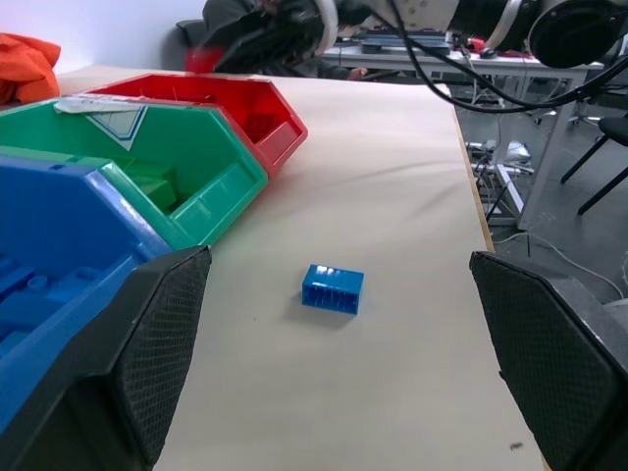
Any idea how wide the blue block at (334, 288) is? It measures about 3.2 centimetres.
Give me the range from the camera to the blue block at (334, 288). It's 20.6 centimetres away.
